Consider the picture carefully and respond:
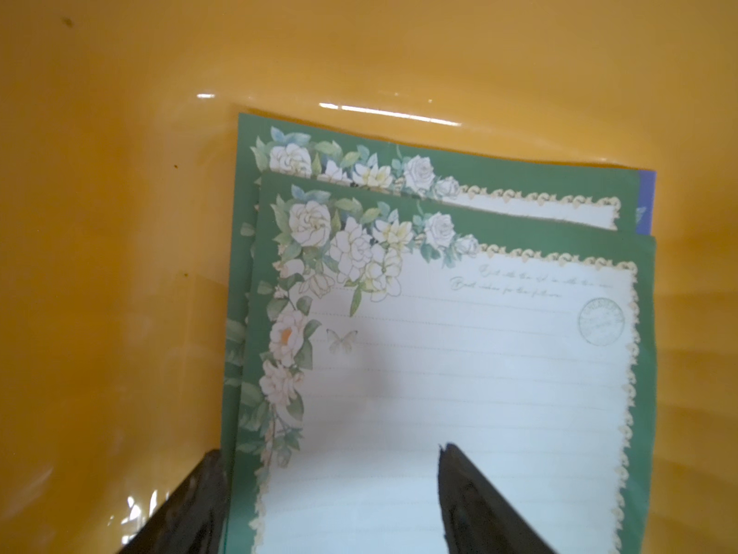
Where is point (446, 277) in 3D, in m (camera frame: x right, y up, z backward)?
(0.028, -0.001, -0.121)

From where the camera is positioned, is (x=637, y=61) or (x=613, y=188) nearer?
(x=637, y=61)

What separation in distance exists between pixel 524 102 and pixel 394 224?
2.43 inches

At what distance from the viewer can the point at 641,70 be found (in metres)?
0.112

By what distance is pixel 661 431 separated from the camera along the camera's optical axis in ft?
0.470

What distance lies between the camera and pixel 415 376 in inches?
4.67

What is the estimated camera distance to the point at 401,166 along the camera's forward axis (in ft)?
0.381

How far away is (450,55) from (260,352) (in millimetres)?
111

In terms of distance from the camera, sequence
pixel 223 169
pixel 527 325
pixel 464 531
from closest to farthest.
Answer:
pixel 464 531 < pixel 223 169 < pixel 527 325

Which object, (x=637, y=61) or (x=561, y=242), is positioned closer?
(x=637, y=61)

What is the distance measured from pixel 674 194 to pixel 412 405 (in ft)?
0.437

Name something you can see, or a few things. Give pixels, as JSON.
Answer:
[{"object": "box floor", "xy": [42, 240]}]

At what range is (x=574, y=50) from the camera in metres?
0.106

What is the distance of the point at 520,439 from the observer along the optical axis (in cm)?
12.8

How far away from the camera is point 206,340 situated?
0.337 feet

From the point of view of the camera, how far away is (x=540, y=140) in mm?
129

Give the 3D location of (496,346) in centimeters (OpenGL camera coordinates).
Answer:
(4.8, -2.5, -12.6)

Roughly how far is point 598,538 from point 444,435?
3.10 inches
